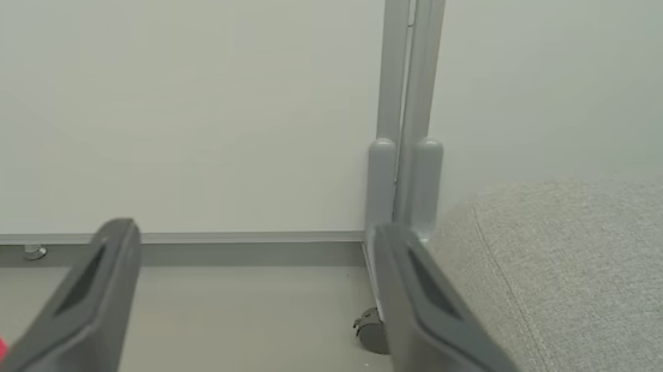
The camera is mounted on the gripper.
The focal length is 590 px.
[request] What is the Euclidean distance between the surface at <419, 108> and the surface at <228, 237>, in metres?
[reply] 0.350 m
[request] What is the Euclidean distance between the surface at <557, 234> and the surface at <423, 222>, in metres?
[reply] 0.464 m
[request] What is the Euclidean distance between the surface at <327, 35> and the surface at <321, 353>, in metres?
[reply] 0.432 m
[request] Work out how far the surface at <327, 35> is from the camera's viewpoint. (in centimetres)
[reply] Depth: 80.5 cm.
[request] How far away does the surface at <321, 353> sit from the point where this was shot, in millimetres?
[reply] About 808 mm.
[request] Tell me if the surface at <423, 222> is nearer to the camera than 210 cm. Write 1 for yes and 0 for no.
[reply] 1
